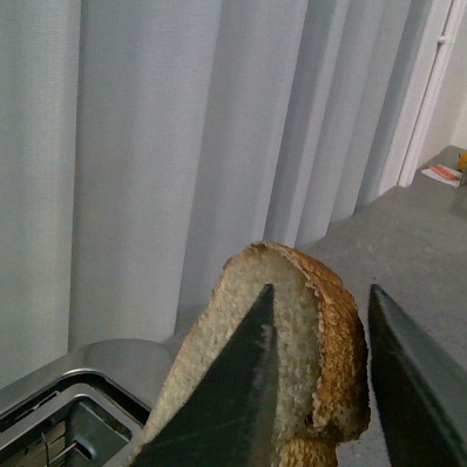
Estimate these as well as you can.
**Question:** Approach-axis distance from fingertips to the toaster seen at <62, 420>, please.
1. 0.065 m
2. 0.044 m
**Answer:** 1

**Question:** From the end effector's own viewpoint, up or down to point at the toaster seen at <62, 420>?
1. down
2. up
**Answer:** 1

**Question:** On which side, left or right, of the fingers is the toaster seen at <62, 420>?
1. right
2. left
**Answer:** 2

